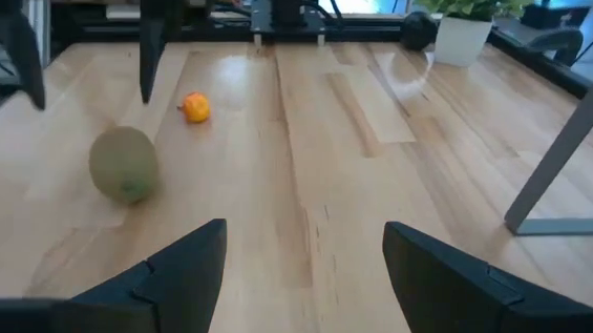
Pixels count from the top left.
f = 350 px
Input: If a hand at the photo's centre reaches for the oblong fruit at (122, 154), does it go right or left?
Output: left
Input: If this photo were printed as a transparency, would the small round yellow-orange fruit at (194, 108) appear on the right or left when viewed face-down?
Output: right
Input: Which side of the image centre is crowded by the small round yellow-orange fruit at (194, 108), right or left?
Output: left
